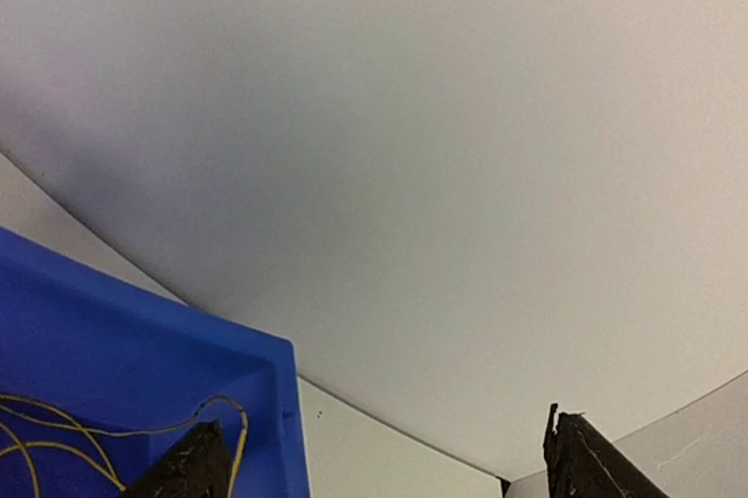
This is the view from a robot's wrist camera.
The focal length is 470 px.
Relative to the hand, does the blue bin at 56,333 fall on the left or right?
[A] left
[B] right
A

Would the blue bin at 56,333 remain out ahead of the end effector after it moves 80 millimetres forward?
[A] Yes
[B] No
B

